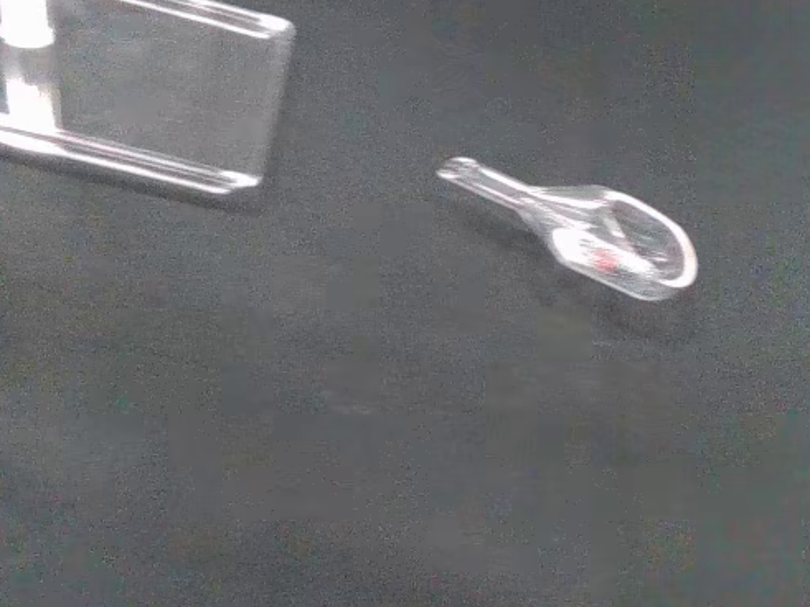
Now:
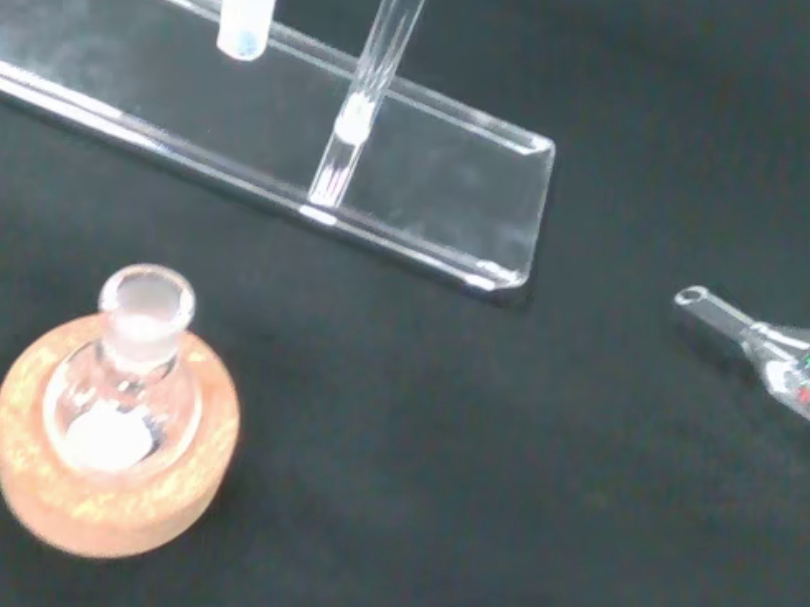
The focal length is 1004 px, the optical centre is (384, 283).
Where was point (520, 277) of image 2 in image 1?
[255, 178]
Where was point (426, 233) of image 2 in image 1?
[134, 141]
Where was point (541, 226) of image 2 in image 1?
[281, 117]
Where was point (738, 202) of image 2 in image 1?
[519, 62]
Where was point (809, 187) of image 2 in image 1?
[601, 37]
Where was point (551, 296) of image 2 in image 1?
[296, 192]
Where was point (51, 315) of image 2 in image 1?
out of view
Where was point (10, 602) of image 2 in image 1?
out of view
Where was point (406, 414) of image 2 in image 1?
[110, 351]
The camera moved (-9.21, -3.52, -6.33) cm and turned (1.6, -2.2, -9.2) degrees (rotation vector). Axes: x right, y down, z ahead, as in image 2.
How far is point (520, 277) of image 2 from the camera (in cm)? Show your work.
In image 1: (255, 178)
Lens distortion: small
With the camera's turn undone = (255, 178) rotated by (-1.6, 2.2, 9.2) degrees = (310, 190)
Shift in x = 310 - 520 = -210 px
Pixels from centre = 310 - 384 = -74 px
Depth = (focal length * move right - pixels from centre * move ahead) / shift = (1004 * (-9.21) - (-74) * (-6.33)) / (-210) = (-9246.84 - 468.42) / (-210) = -9715.26 / (-210) = 46.3 cm
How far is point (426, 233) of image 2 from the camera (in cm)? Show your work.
In image 1: (134, 141)
Lens distortion: small
With the camera's turn undone = (134, 141) rotated by (-1.6, 2.2, 9.2) degrees = (199, 136)
Shift in x = 199 - 426 = -227 px
Pixels from centre = 199 - 384 = -185 px
Depth = (focal length * move right - pixels from centre * move ahead) / shift = (1004 * (-9.21) - (-185) * (-6.33)) / (-227) = (-9246.84 - 1171.05) / (-227) = -10417.89 / (-227) = 45.9 cm
